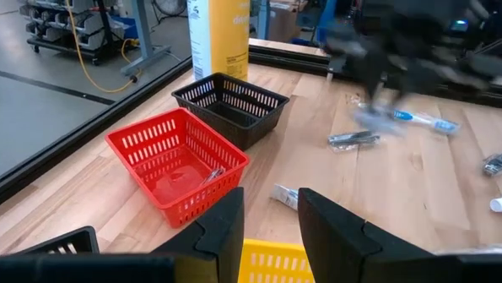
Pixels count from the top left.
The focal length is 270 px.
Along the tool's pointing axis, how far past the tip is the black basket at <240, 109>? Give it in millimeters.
389
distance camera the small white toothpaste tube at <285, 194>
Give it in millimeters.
315
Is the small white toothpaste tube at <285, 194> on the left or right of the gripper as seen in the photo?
right
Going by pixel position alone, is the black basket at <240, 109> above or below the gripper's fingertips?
above
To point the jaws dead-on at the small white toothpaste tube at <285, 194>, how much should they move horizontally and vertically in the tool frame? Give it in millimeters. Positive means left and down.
(-33, 96)
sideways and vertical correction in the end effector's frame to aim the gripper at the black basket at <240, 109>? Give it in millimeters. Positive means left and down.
(24, 35)
